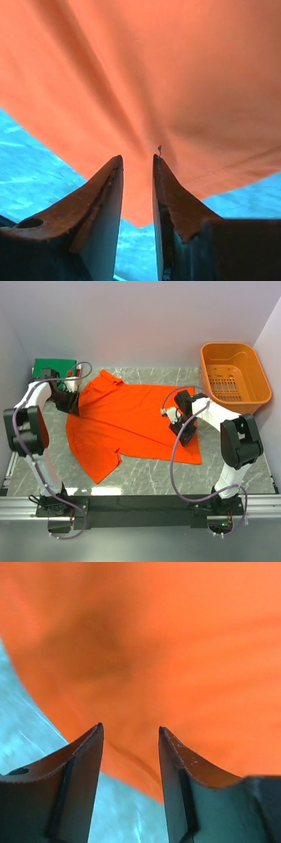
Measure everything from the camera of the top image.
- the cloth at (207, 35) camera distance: 13.0 centimetres.
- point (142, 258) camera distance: 32.1 centimetres.
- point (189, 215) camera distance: 8.1 centimetres.
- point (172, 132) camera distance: 17.7 centimetres.
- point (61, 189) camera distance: 24.8 centimetres.
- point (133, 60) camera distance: 14.6 centimetres.
